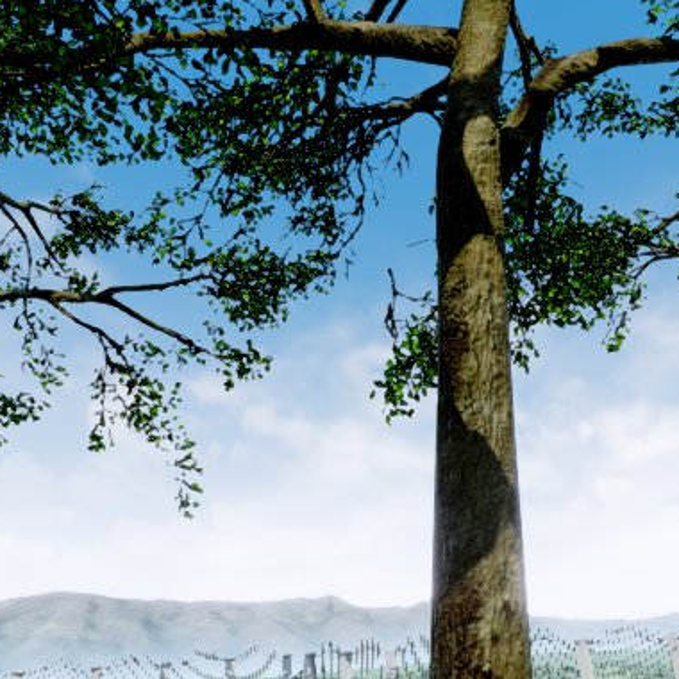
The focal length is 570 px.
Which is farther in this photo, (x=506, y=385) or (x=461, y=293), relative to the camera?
(x=461, y=293)

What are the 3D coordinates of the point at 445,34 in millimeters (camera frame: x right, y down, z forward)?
(1511, -4015, 7806)

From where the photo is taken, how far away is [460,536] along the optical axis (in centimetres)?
462

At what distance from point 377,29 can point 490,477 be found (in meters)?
7.21

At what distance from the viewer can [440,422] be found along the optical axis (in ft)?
17.0

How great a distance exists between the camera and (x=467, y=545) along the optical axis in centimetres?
456

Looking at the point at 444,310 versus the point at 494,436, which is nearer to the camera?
the point at 494,436

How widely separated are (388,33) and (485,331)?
5.61m

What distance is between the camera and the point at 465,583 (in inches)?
175

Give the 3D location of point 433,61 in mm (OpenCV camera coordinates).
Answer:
(1414, -3848, 8208)

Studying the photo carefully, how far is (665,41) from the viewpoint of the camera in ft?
28.5

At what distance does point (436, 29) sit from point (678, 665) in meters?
17.2

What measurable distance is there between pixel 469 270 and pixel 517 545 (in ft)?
8.71

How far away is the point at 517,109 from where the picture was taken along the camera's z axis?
7491 millimetres

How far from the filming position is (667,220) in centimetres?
2990

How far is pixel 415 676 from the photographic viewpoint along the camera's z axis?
1405 inches

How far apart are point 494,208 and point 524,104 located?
2329 millimetres

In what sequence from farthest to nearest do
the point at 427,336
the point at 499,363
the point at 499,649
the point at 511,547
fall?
the point at 427,336
the point at 499,363
the point at 511,547
the point at 499,649

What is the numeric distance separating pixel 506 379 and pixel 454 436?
77cm

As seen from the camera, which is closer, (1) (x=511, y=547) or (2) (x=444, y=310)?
(1) (x=511, y=547)

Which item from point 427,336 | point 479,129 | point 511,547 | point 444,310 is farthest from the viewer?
point 427,336

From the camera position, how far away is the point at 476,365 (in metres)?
5.17

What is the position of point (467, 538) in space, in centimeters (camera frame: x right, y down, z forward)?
(111, 169, 458)
